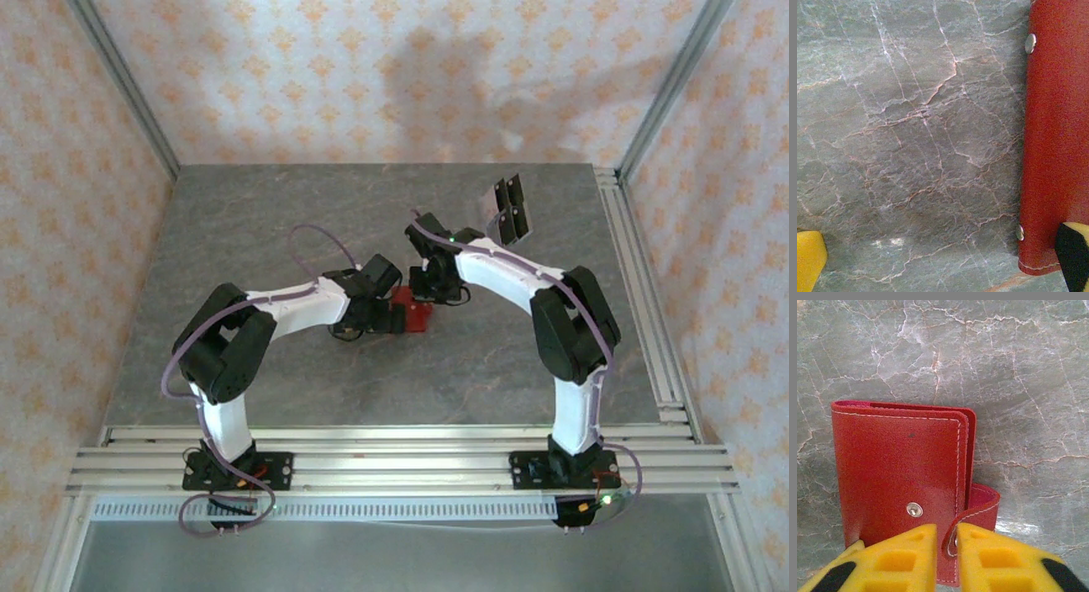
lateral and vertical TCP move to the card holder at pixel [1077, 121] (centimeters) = right by 5.1, up by 4.2
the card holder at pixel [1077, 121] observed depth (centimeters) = 8.7
